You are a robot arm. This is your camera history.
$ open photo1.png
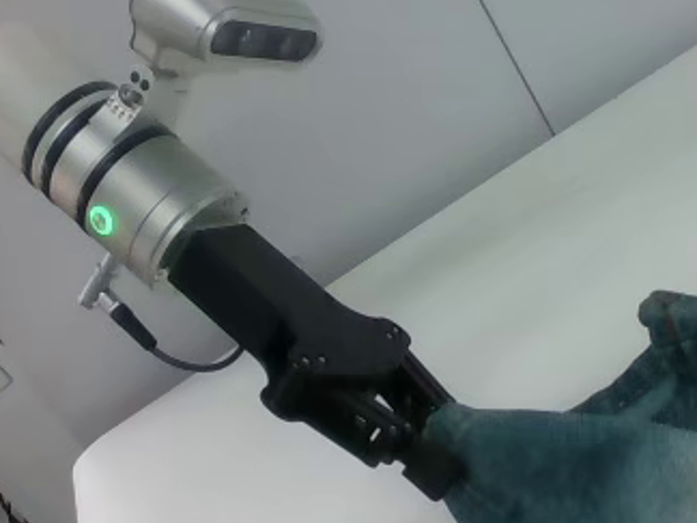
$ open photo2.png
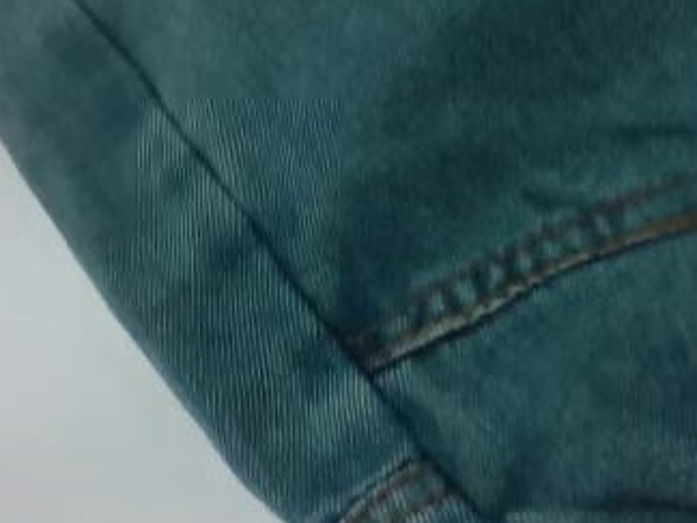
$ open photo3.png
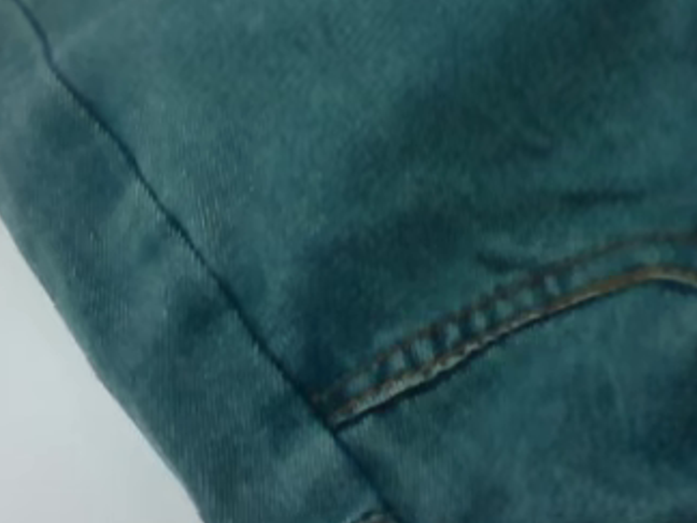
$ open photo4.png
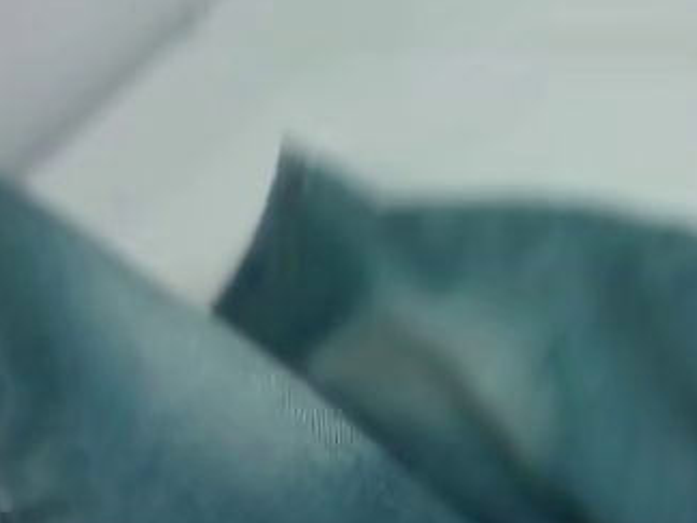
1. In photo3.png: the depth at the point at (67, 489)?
10.9 inches.
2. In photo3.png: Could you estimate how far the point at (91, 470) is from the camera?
10.9 inches.
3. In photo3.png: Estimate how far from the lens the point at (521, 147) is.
9.9 inches.
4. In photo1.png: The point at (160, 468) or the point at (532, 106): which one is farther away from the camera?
The point at (532, 106).
